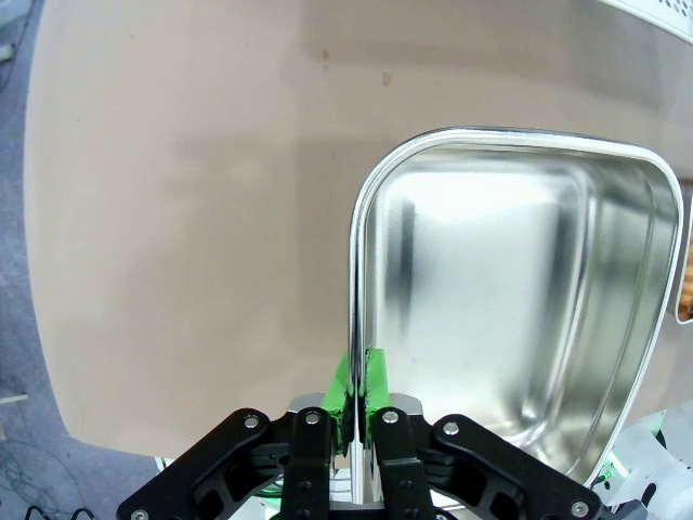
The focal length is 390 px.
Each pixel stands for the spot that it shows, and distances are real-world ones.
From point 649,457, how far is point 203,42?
3.210ft

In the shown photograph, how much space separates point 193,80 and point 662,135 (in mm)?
529

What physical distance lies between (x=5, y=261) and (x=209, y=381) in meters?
1.380

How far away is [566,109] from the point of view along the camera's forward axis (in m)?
0.338

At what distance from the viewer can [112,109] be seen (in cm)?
30.1

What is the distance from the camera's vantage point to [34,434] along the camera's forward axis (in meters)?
1.270

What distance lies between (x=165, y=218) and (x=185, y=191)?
3.2cm

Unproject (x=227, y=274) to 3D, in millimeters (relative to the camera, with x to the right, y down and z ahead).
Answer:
(-107, 8, 346)

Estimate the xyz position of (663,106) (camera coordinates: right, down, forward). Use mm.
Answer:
(397, -198, 345)

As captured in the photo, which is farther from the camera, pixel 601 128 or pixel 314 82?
pixel 601 128

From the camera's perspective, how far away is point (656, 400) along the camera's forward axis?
0.445 m

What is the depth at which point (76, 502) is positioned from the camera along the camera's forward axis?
1.355 m

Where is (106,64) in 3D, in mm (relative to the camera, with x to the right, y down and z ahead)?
(-227, -191, 290)

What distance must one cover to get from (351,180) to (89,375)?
34.6cm

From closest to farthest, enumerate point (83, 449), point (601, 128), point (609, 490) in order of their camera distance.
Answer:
point (601, 128)
point (609, 490)
point (83, 449)

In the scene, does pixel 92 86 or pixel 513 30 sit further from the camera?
pixel 513 30

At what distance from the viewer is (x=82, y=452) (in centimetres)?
129.4

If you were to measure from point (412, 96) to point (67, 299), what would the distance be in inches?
15.50

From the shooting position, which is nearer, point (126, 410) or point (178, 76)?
point (178, 76)

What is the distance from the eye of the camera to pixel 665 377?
0.436 metres

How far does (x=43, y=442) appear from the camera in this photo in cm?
127.9

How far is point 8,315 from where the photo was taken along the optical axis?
114.4 centimetres

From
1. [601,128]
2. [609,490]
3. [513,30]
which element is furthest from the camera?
[609,490]
